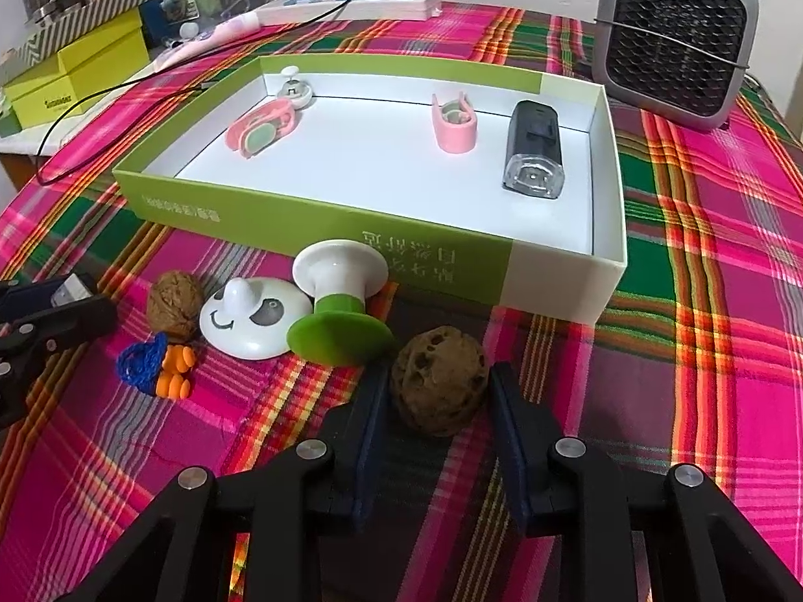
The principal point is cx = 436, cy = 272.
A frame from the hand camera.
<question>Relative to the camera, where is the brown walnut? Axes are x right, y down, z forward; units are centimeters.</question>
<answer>(0.1, 2.9, 10.4)</answer>
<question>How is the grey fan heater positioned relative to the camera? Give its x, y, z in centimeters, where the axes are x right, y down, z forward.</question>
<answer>(16.2, -16.1, 19.7)</answer>
